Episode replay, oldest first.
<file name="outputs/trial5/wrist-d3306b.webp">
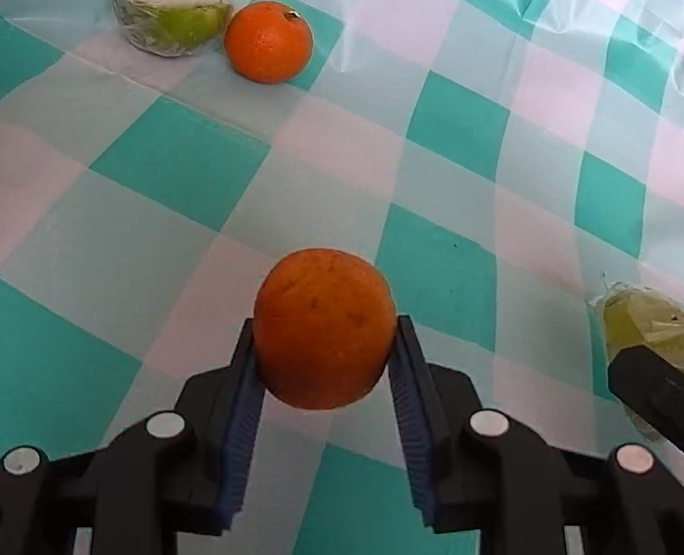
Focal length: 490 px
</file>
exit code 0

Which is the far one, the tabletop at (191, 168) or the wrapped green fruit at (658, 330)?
That's the tabletop.
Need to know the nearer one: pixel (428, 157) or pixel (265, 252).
Pixel (265, 252) is in front.
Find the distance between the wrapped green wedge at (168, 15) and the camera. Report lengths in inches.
I'd estimate 7.4 inches.
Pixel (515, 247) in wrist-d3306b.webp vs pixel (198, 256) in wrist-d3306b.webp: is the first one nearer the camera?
no
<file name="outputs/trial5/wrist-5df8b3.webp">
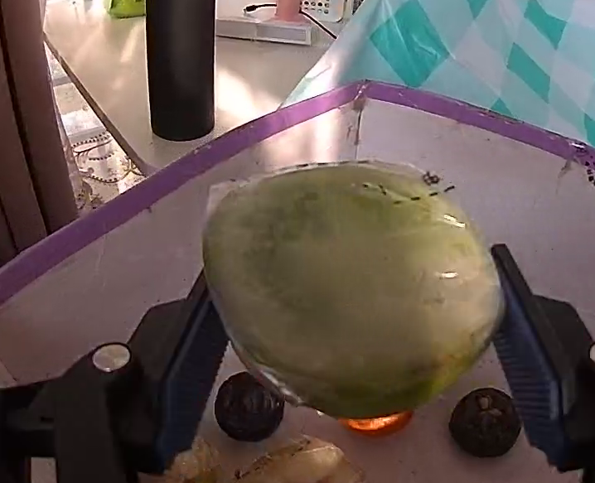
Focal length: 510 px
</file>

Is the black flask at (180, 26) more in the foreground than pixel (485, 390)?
no
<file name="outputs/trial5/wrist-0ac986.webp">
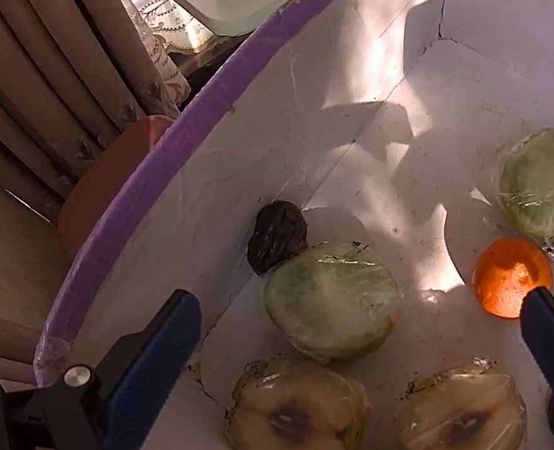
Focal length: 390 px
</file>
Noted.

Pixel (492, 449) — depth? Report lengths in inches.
5.3 inches or so.
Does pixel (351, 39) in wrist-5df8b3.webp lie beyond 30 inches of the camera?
no
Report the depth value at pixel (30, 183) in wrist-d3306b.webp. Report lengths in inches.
Depth: 5.8 inches.
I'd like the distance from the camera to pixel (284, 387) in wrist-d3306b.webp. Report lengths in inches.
The camera is 4.3 inches from pixel (284, 387) in wrist-d3306b.webp.
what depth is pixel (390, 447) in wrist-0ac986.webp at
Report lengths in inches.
It's roughly 6.8 inches from the lens.
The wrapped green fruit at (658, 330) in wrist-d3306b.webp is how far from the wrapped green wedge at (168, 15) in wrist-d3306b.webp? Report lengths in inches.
My estimate is 9.4 inches.
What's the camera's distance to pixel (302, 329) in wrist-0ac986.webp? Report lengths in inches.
About 6.6 inches.
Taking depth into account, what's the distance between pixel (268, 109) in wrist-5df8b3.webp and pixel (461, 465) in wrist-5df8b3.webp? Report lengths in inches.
roughly 16.2 inches
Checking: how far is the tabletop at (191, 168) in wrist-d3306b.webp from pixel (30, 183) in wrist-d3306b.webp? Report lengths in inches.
About 2.5 inches apart.
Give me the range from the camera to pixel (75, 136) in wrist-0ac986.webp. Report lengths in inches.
Around 24.7 inches.
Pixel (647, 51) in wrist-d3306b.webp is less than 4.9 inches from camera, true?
no
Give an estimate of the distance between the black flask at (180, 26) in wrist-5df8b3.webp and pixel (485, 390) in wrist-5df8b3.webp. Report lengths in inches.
It's about 14.6 inches.
